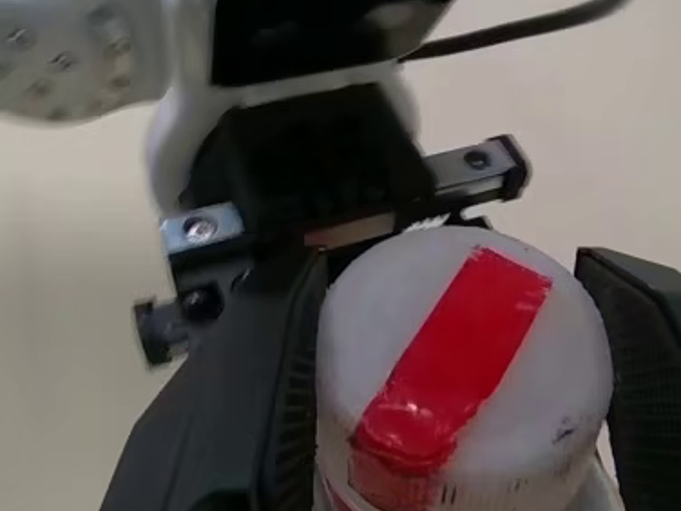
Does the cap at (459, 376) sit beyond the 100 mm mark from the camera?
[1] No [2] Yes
1
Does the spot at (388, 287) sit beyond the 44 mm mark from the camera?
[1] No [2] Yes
2
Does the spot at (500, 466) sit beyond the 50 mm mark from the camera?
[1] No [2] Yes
2
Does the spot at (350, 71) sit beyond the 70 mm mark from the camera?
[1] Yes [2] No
1
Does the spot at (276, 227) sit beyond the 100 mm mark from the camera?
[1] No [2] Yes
2
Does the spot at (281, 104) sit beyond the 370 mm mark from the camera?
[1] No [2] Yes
1
